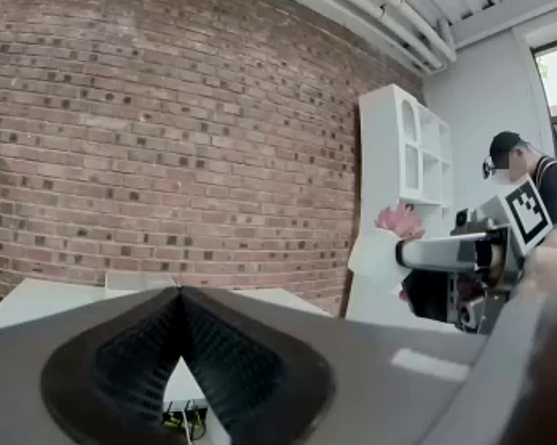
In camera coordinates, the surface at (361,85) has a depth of 178 cm.
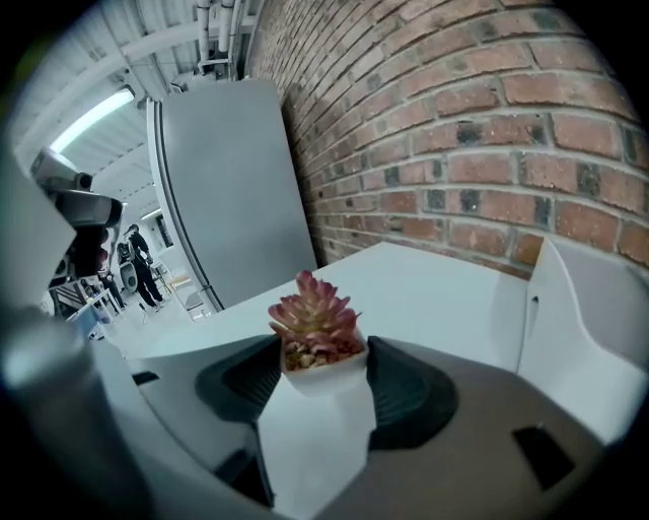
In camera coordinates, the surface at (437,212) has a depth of 26 cm.
